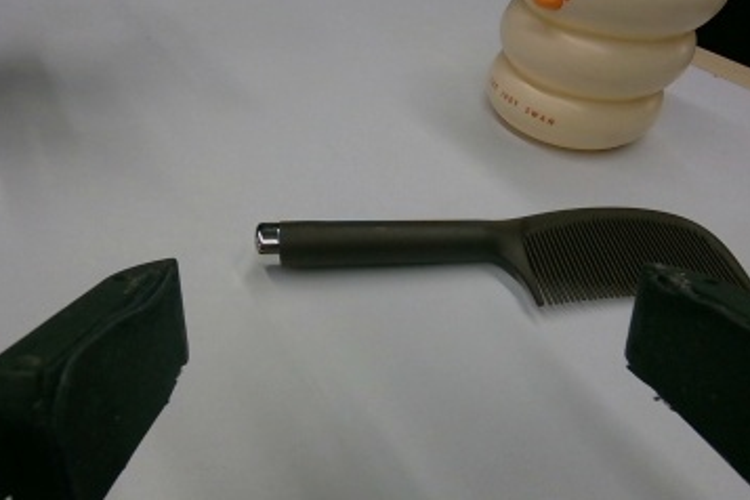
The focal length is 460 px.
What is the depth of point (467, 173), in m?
0.250
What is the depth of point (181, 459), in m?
0.145
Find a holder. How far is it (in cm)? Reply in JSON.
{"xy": [595, 80], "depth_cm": 22.8}
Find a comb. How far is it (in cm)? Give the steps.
Position in the image: (417, 242)
Opposite edges: (300, 268), (728, 250)
Apparent span = √((728 - 300)² + (268 - 250)²) = 428 px
Physical span ≈ 19.6 cm
Depth = focal length · physical span / apparent span = 460 · 19.6 / 428 = 21.1 cm
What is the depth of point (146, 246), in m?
0.205
